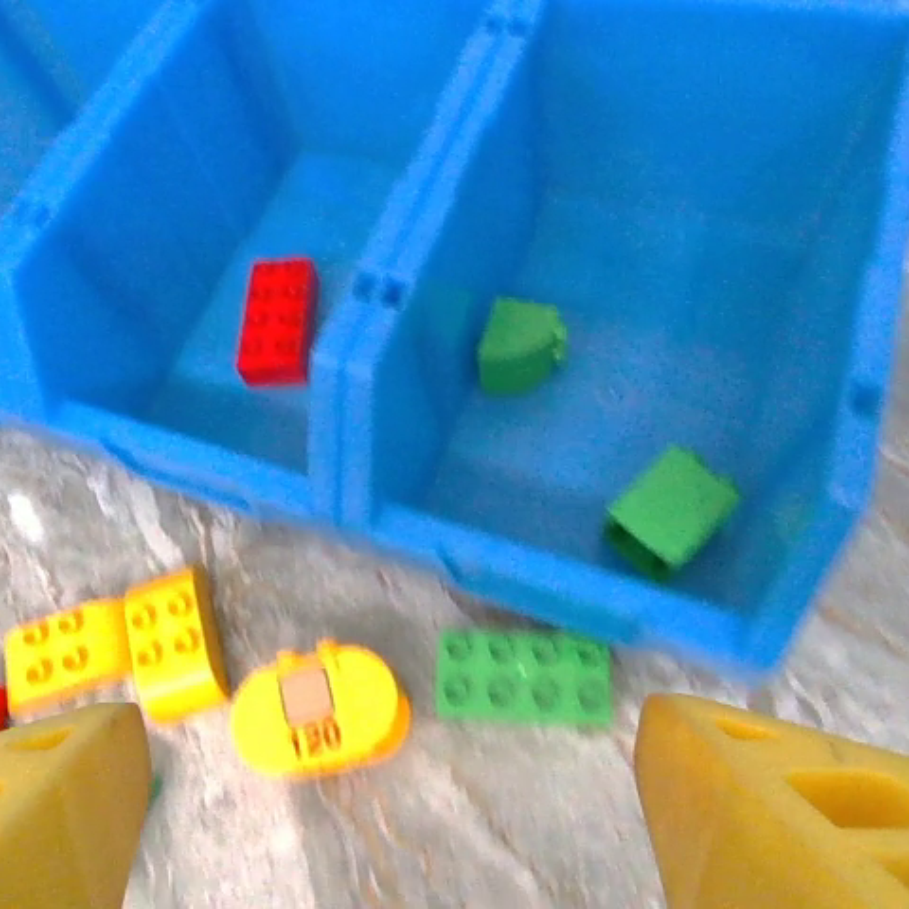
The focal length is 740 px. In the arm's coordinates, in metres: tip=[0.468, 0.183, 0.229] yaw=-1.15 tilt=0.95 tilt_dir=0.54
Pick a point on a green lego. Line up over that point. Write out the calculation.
Green lego: at (502, 677)
Going straight down, the gripper lands at: (485, 816)
Gap right in the image ≈ 0.011 m
Gap up in the image ≈ 0.047 m
Image right, in the arm's axes = (cos(yaw), sin(yaw)) = (cos(-1.15), sin(-1.15)) = (0.408, -0.913)
Image up, in the arm's axes = (-sin(yaw), cos(yaw)) = (0.913, 0.408)
Move = gap right × image right + gap up × image up = 0.011 × (0.408, -0.913) + 0.047 × (0.913, 0.408) = (0.047, 0.009) m
New position = tip + move = (0.468, 0.183) + (0.047, 0.009) = (0.515, 0.192) m
Length of the move = √(0.047² + 0.009²) = 0.048 m
Already lined up (within 0.02 m)? 0.048 ≥ 0.02, so no
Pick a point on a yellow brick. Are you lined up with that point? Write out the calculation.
Yellow brick: at (169, 614)
Going straight down, the gripper lands at: (485, 816)
Gap right in the image ≈ -0.124 m
Gap up in the image ≈ 0.078 m
Image right, in the arm's axes = (cos(yaw), sin(yaw)) = (cos(-1.15), sin(-1.15)) = (0.408, -0.913)
Image up, in the arm's axes = (-sin(yaw), cos(yaw)) = (0.913, 0.408)
Move = gap right × image right + gap up × image up = -0.124 × (0.408, -0.913) + 0.078 × (0.913, 0.408) = (0.021, 0.145) m
New position = tip + move = (0.468, 0.183) + (0.021, 0.145) = (0.489, 0.328) m
Length of the move = √(0.021² + 0.145²) = 0.147 m
Lined up (within 0.02 m)? 0.147 ≥ 0.02, so no
